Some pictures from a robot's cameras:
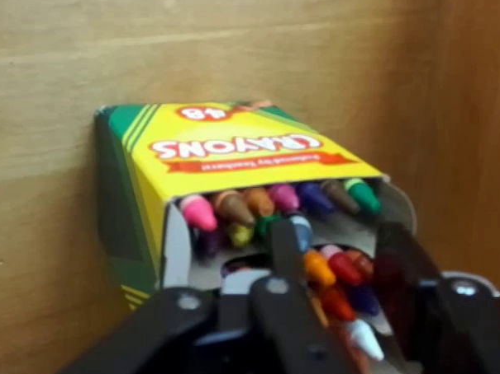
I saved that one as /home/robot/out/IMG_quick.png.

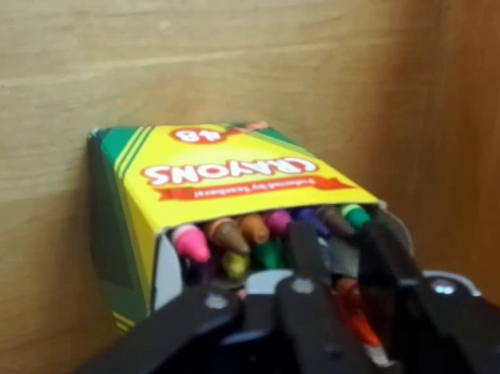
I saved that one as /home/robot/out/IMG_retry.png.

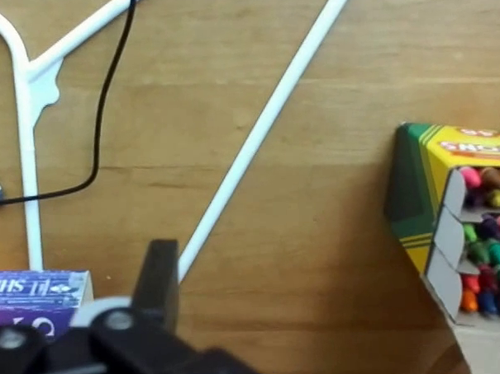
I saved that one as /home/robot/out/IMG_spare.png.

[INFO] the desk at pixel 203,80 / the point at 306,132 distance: 0.065 m
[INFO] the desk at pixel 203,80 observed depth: 0.335 m
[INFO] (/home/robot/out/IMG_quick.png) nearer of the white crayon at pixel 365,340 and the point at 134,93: The white crayon at pixel 365,340
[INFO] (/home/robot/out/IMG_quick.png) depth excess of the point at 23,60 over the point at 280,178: 0.033 m
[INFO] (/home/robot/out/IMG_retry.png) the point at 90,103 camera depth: 0.224 m
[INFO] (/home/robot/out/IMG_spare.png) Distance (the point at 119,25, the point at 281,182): 0.126 m
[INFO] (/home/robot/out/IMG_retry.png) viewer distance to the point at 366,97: 0.278 m
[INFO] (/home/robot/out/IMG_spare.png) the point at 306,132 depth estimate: 0.347 m
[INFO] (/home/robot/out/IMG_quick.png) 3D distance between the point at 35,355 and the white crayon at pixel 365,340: 0.157 m
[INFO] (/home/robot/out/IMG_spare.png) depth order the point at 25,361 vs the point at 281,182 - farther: The point at 281,182
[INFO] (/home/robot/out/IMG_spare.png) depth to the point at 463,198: 0.256 m
